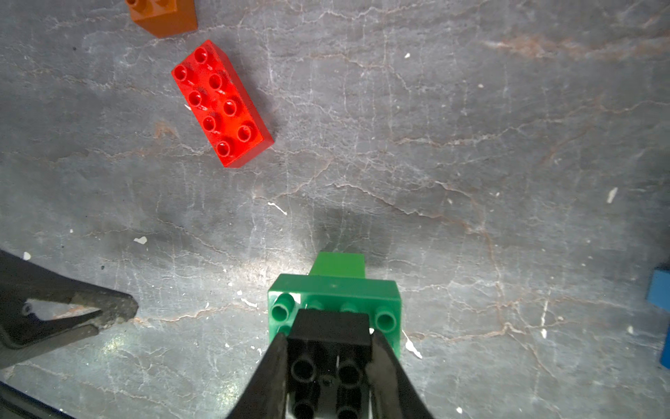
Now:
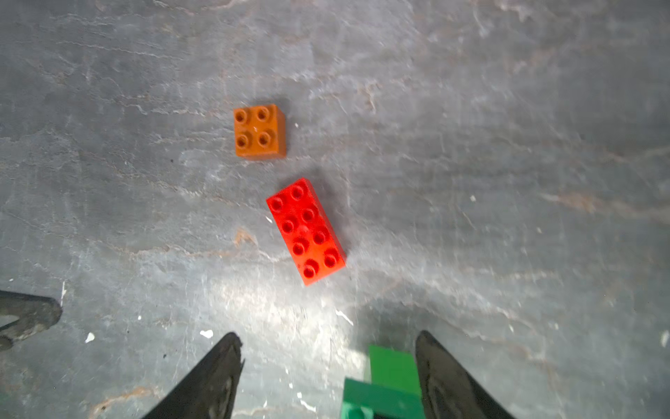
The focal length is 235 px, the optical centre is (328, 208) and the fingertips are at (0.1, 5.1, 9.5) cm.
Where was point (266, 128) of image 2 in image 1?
out of view
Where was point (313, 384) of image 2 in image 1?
[251, 280]
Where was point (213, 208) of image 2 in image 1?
[127, 101]
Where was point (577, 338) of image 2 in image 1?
[519, 205]
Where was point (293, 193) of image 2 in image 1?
[197, 56]
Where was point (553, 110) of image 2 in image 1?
out of view
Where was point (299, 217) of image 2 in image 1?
[206, 85]
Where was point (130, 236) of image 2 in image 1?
[46, 143]
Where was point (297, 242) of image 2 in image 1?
[206, 117]
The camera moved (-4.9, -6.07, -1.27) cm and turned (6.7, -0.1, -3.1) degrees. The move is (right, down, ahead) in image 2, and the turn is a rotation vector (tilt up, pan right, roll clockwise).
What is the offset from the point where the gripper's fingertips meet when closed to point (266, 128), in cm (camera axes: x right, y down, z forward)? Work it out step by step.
Same point in image 1: out of view, so can't triangulate
Depth by eye ≈ 16.5 cm
Right of the camera ≈ -4.4 cm
Down from the camera ≈ -5.3 cm
From the fingertips = (right, down, depth) − fingertips = (-4.4, -5.3, 16.5) − (0.1, 5.1, 9.5) = (-4.5, -10.4, 7.0) cm
Between the fingers? no
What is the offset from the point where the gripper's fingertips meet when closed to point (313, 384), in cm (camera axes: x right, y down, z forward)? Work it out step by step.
Same point in image 1: (251, 280)
Lens distortion: small, but non-square pixels can throw off triangulation
Depth by eye ≈ 18.4 cm
Right of the camera ≈ -1.2 cm
Down from the camera ≈ 12.8 cm
From the fingertips = (right, down, depth) − fingertips = (-1.2, 12.8, 18.4) − (0.1, 5.1, 9.5) = (-1.3, 7.7, 8.9) cm
Between the fingers? no
